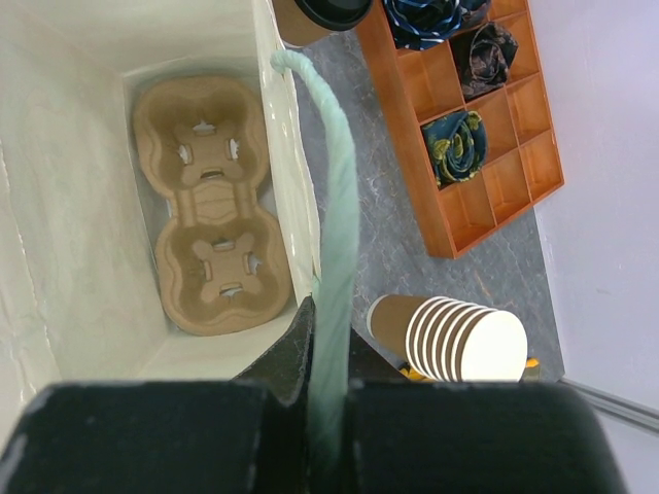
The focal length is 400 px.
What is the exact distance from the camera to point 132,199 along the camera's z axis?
31.6 cm

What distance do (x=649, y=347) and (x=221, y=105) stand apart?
70.3 cm

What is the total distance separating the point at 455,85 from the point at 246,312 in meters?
0.375

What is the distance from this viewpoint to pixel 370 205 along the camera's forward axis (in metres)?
0.497

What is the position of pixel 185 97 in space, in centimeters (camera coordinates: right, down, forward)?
(-11.7, -12.5, 33.2)

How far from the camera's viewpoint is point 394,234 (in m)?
0.520

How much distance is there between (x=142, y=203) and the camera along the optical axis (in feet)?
1.085

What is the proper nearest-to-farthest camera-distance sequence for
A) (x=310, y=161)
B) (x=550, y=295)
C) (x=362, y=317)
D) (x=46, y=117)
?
(x=46, y=117)
(x=310, y=161)
(x=362, y=317)
(x=550, y=295)

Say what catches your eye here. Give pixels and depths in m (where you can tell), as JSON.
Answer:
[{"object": "paper bag", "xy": [62, 257], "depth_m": 0.228}, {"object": "orange tray", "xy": [438, 87], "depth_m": 0.518}, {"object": "handle", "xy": [335, 206]}]

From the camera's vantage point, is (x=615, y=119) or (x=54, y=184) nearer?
(x=54, y=184)

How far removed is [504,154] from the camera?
553 mm

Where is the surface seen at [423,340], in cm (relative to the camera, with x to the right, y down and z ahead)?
(9.6, 9.2, 40.0)

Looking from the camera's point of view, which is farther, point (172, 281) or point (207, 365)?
point (172, 281)

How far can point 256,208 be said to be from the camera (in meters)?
0.347

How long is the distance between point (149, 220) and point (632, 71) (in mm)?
591

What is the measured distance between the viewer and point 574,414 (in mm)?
32

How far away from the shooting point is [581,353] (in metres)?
0.716

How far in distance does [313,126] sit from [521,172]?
31.8cm
